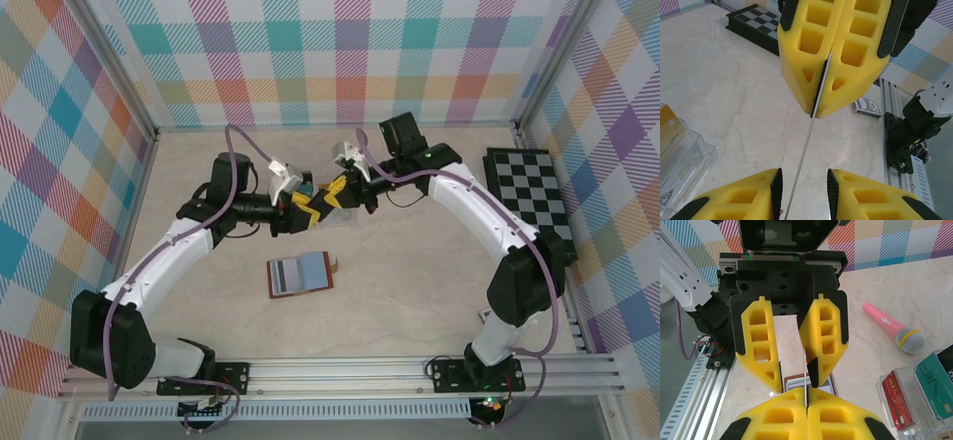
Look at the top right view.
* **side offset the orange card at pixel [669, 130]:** 19 cm left
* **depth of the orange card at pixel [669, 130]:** 25 cm
